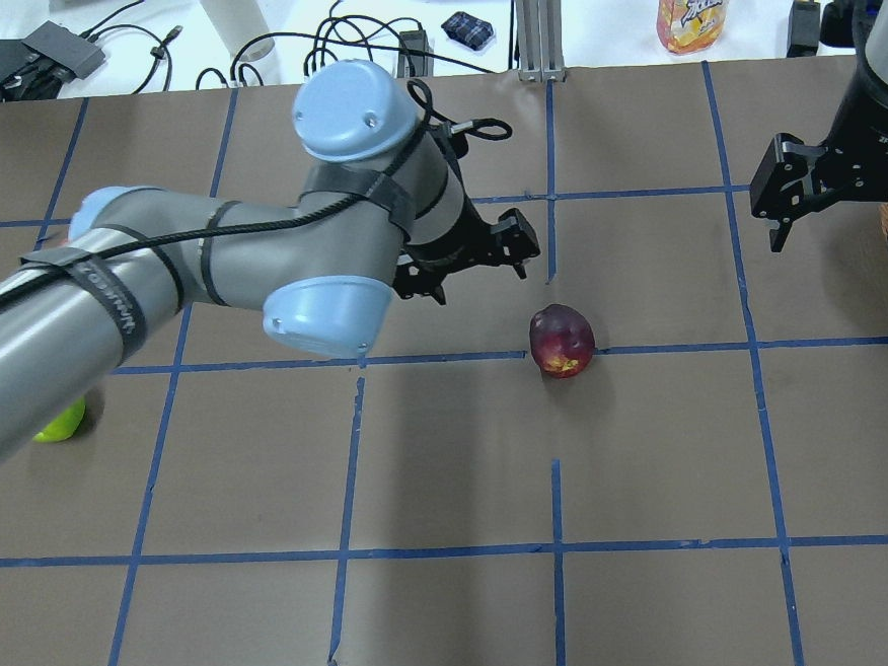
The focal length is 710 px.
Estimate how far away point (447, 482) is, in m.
0.82
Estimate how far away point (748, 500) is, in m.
0.80
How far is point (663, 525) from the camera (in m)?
0.79
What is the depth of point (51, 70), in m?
1.22
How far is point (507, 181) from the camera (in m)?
0.99
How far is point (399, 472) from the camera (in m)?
0.83
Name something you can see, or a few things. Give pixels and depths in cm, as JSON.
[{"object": "aluminium frame post", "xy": [540, 55], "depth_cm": 102.5}, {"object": "white paper cup", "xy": [238, 22], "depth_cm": 116.9}, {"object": "yellow juice bottle", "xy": [683, 26], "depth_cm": 113.9}]
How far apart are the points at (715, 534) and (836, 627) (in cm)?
15.2
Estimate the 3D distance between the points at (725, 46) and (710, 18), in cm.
6.0
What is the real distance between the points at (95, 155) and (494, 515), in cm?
82.2
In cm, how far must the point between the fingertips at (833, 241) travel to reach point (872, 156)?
13.3
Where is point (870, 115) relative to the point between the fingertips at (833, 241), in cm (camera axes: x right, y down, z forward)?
-3.9, -5.0, -14.5
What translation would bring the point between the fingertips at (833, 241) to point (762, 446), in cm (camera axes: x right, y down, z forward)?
2.6, 19.3, 25.9
